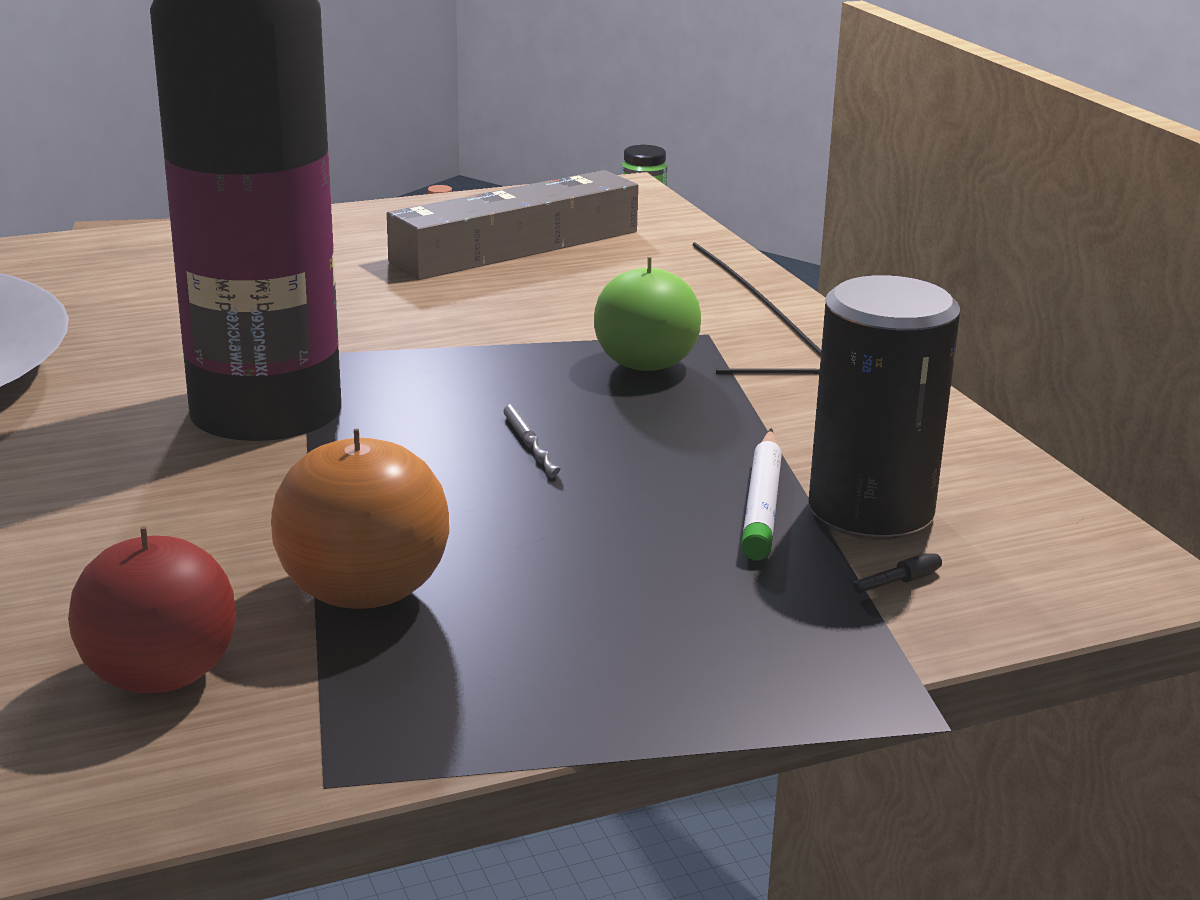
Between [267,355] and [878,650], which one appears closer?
[878,650]

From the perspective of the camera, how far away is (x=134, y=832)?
0.640 meters

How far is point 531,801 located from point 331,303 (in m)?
0.370

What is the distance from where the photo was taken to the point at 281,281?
0.908 metres

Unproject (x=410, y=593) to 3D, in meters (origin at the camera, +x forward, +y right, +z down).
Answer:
(0.784, -0.089, 0.067)

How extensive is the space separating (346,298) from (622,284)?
0.741ft

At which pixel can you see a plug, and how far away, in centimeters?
(901, 572), 81.3 centimeters

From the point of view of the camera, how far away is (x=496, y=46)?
13.746 ft

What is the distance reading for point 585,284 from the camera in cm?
117.9

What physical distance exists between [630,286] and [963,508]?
0.251 m

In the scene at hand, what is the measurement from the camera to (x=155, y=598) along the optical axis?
68.9 cm

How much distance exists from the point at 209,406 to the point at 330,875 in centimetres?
36.3

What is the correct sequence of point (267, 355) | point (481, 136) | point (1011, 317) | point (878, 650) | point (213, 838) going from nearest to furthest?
point (213, 838) < point (878, 650) < point (267, 355) < point (1011, 317) < point (481, 136)

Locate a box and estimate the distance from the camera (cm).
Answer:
[510, 223], 120.8 cm

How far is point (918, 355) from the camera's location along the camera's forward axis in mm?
809

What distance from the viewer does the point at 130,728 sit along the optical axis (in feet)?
2.296

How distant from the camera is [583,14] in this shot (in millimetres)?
3998

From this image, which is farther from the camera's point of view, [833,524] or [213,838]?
[833,524]

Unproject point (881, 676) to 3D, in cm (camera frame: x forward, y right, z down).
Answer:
(74.6, 12.5, 10.1)
